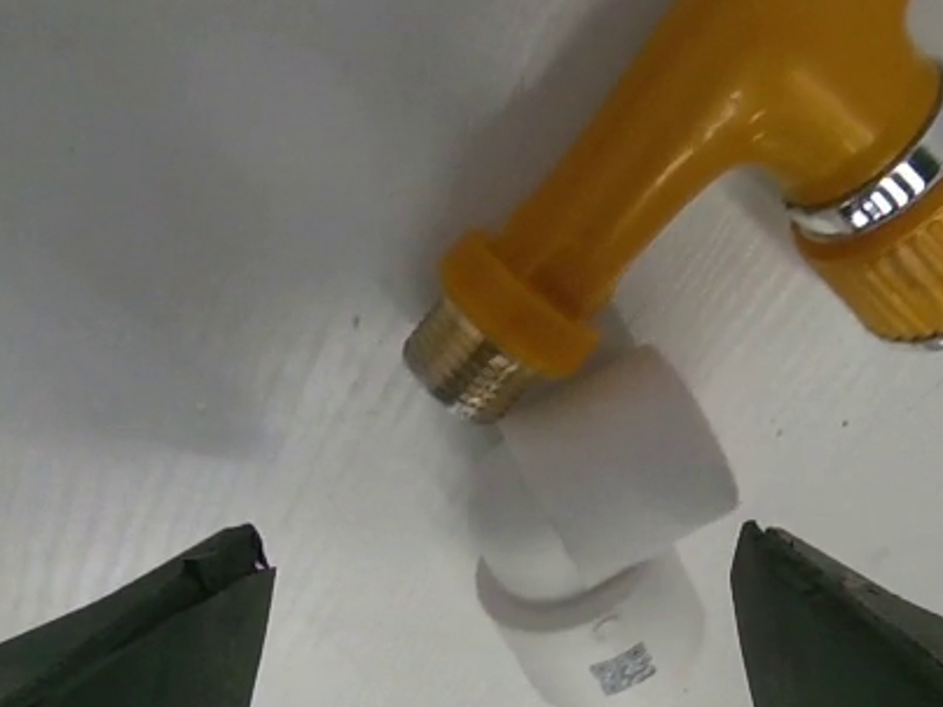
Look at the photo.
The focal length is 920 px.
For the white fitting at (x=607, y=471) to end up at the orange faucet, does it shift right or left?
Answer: right
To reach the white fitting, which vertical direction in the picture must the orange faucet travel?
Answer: down
